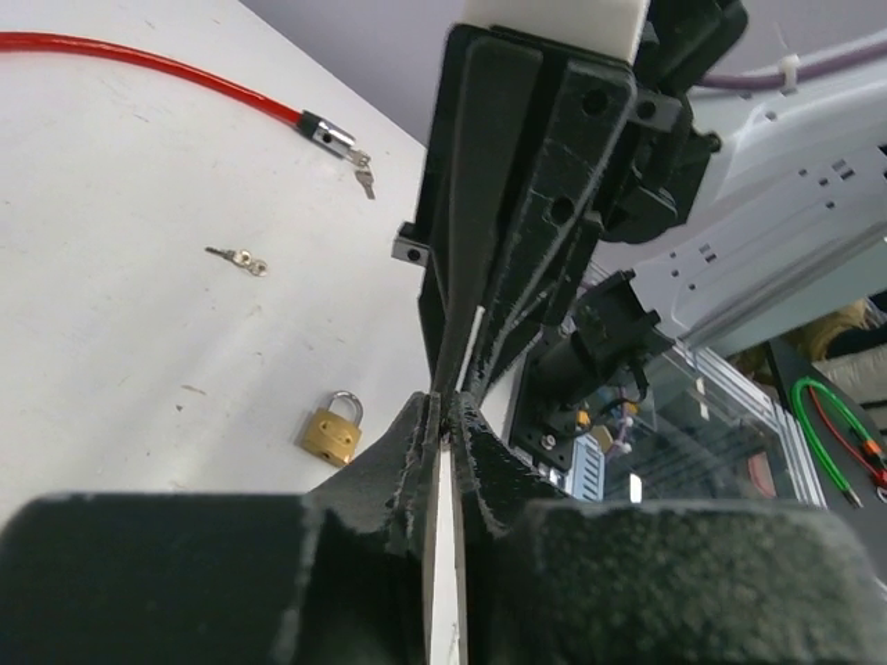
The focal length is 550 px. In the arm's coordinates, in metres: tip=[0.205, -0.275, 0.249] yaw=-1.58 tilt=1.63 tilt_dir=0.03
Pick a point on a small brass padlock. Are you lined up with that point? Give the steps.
Small brass padlock: pixel (330, 439)
Where the gripper would land, going straight down: (218, 619)
Error right in the picture ≈ 0.039 m
Error up in the picture ≈ 0.120 m
Picture right, in the arm's axes = (cos(yaw), sin(yaw)) = (cos(-1.58), sin(-1.58)) = (-0.009, -1.000)
Picture up, in the arm's axes = (-sin(yaw), cos(yaw)) = (1.000, -0.009)
Move = error right × picture right + error up × picture up = 0.039 × (-0.009, -1.000) + 0.120 × (1.000, -0.009) = (0.120, -0.040) m
Target = tip + move = (0.205, -0.275) + (0.120, -0.040) = (0.325, -0.315) m
Distance to move = √(0.120² + (-0.040)²) = 0.126 m
Lined up (within 0.02 m)? 0.126 ≥ 0.02, so no
